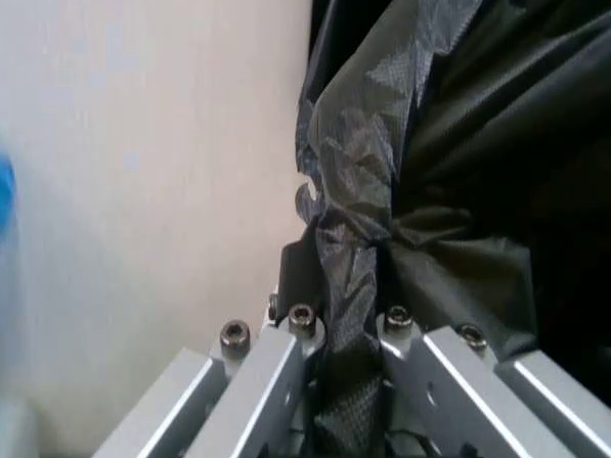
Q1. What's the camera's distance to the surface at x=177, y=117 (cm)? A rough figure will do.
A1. About 33 centimeters from the camera.

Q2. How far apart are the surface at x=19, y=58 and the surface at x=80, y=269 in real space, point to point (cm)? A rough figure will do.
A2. approx 16 centimeters

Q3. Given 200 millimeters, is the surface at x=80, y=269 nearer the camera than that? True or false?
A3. False.

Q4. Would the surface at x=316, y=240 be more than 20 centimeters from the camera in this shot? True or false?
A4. False.

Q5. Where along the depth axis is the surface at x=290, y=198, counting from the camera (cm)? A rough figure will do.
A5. I'd say 37 centimeters.

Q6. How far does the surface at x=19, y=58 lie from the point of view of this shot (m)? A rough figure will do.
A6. About 0.30 meters.

